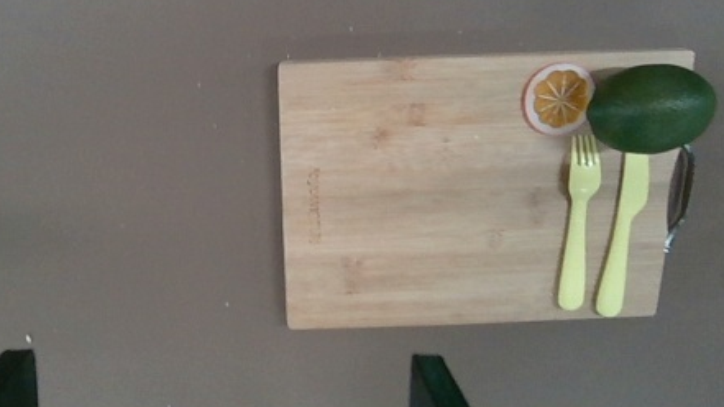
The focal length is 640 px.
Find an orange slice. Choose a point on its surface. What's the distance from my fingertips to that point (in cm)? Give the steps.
Where the fingertips would meet: at (229, 370), depth: about 16.4 cm
Orange slice: at (557, 94), depth: about 50.0 cm
Ahead = object depth - fingertip depth = 50.0 - 16.4 = 33.6 cm
Right of the fingertips: about 23.7 cm
Down from the fingertips: about -9.5 cm
Straight-line distance = sqrt(ahead^2 + right^2 + down^2) = sqrt(33.6^2 + 23.7^2 + (-9.5)^2) = 42.2 cm
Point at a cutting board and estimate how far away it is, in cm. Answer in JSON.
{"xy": [426, 194], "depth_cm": 52.9}
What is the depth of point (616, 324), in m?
0.575
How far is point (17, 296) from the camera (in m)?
0.574
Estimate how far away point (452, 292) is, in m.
0.554
